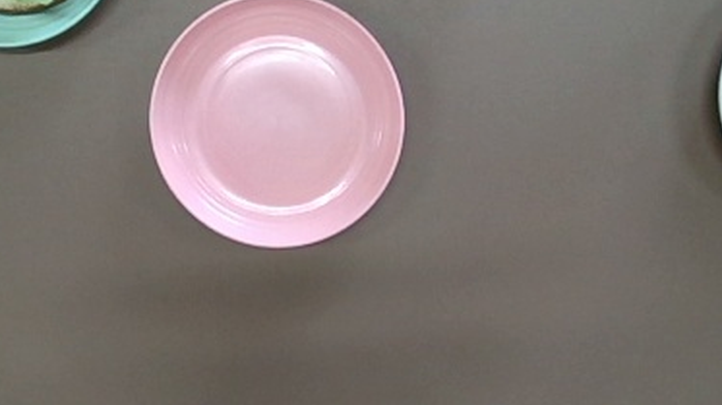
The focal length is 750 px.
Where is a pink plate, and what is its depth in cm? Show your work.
Location: (277, 111)
Edge pixels: (186, 30), (367, 210)
Size in the image = √((367 − 186)² + (210 − 30)²) = 255 px
Actual size ≈ 19.8 cm
Depth = focal length × actual size ÷ size in the image = 750 × 19.8 ÷ 255 = 58.2 cm
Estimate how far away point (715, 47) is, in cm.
59.5
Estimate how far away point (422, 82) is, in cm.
60.4
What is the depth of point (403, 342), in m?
0.631
